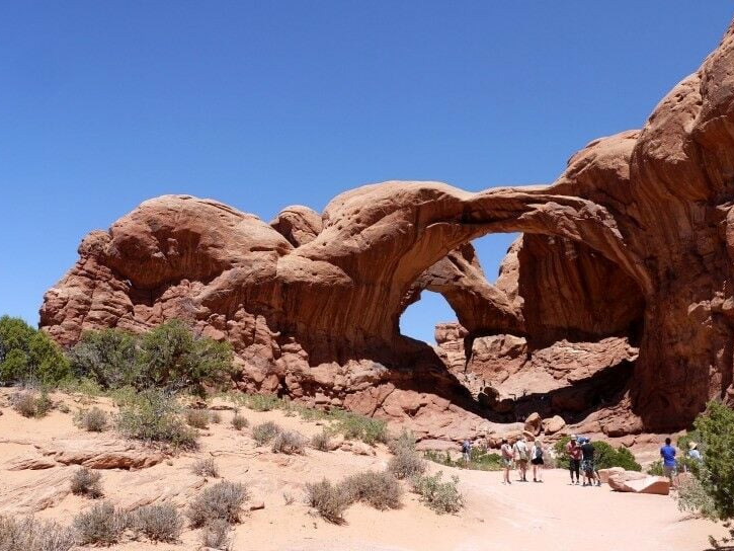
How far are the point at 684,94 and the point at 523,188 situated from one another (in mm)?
7431

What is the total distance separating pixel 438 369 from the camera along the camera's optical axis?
2916cm

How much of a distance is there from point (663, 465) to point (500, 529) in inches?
298

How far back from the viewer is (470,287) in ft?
123

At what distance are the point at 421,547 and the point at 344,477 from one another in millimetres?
2439

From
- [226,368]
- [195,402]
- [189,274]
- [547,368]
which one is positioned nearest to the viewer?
[195,402]

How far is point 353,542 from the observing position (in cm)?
809

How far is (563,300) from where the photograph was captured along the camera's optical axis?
1354 inches

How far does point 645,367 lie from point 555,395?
16.5 feet

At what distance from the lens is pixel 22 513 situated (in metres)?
7.89

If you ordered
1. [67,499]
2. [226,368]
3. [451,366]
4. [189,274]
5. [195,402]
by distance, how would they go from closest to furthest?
[67,499] → [195,402] → [226,368] → [189,274] → [451,366]

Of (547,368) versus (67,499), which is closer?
(67,499)

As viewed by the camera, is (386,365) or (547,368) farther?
(547,368)

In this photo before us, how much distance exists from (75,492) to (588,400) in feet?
78.9

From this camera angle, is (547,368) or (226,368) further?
(547,368)

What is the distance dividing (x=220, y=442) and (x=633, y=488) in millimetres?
8671

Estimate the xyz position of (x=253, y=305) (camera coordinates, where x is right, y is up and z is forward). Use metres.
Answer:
(-4.64, -1.22, 26.12)

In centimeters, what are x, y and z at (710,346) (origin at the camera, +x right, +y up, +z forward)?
(1125, -234, 2096)

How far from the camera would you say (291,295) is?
26810 mm

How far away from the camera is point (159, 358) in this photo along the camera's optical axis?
20041 mm

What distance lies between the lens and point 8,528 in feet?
20.3

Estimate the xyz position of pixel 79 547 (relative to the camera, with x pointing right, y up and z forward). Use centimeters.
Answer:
(-311, -294, 691)

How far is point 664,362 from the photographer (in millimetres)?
23306
